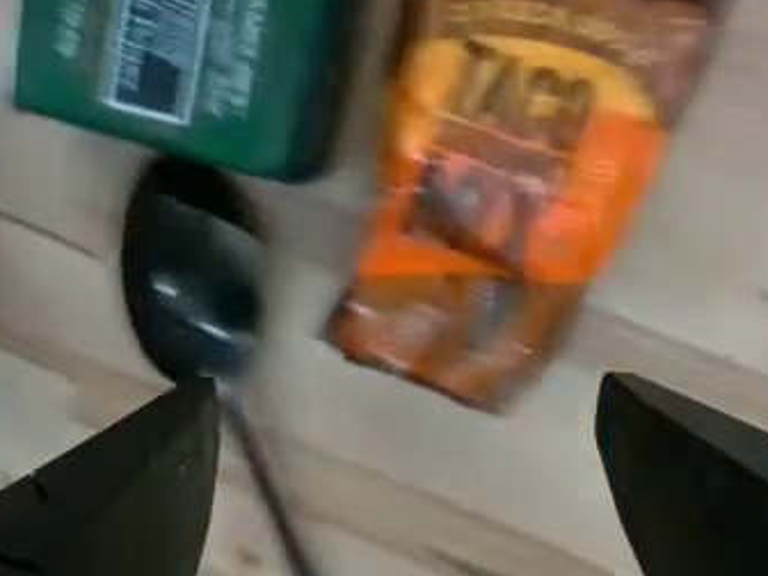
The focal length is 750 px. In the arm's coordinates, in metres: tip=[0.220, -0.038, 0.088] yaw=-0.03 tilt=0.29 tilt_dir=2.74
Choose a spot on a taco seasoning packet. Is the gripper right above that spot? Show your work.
Taco seasoning packet: pixel (526, 174)
Spot straight below the gripper: (484, 291)
Error right in the image ~ 0.008 m
Error up in the image ~ 0.027 m
Image right, in the arm's axes = (cos(yaw), sin(yaw)) = (cos(-0.03), sin(-0.03)) = (1.000, -0.030)
Image up, in the arm's axes = (-sin(yaw), cos(yaw)) = (0.030, 1.000)
Move = error right * image right + error up * image up = 0.008 * (1.000, -0.030) + 0.027 * (0.030, 1.000) = (0.009, 0.027) m
Target = tip + move = (0.220, -0.038) + (0.009, 0.027) = (0.229, -0.011) m
Length of the move = sqrt(0.009**2 + 0.027**2) = 0.028 m
Lined up (within 0.02 m)? 0.028 >= 0.02, so no
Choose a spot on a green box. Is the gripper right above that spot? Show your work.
Green box: pixel (184, 24)
Spot straight below the gripper: (484, 291)
Error right in the image ~ -0.072 m
Error up in the image ~ 0.063 m
Image right, in the arm's axes = (cos(yaw), sin(yaw)) = (cos(-0.03), sin(-0.03)) = (1.000, -0.030)
Image up, in the arm's axes = (-sin(yaw), cos(yaw)) = (0.030, 1.000)
Move = error right * image right + error up * image up = -0.072 * (1.000, -0.030) + 0.063 * (0.030, 1.000) = (-0.070, 0.065) m
Target = tip + move = (0.220, -0.038) + (-0.070, 0.065) = (0.150, 0.027) m
Length of the move = sqrt((-0.070)**2 + 0.065**2) = 0.096 m
Lined up (within 0.02 m)? 0.096 >= 0.02, so no
